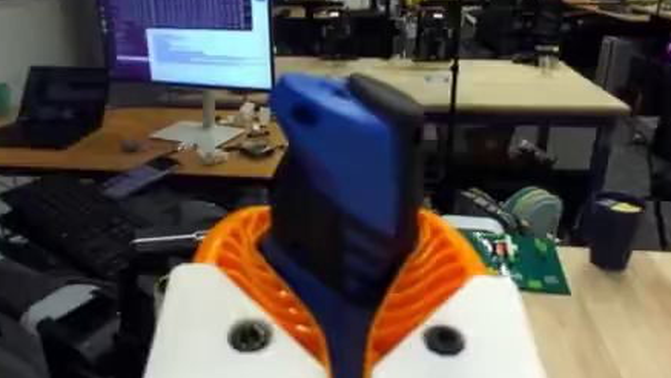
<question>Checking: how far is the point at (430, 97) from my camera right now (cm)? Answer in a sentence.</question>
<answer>In camera coordinates, the point at (430, 97) has a depth of 201.1 centimetres.</answer>
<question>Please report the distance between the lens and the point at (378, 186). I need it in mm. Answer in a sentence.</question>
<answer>Measured from the camera, the point at (378, 186) is 119 millimetres away.</answer>
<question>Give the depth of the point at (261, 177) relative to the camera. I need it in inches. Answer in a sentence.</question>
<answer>The point at (261, 177) lies at roughly 51.7 inches from the camera.</answer>
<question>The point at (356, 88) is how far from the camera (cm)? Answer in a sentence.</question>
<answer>From the viewpoint of this photo, the point at (356, 88) is 12.5 centimetres away.</answer>
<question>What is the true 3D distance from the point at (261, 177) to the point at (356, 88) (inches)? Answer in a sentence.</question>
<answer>Measured point to point, the point at (261, 177) and the point at (356, 88) are 47.3 inches apart.</answer>
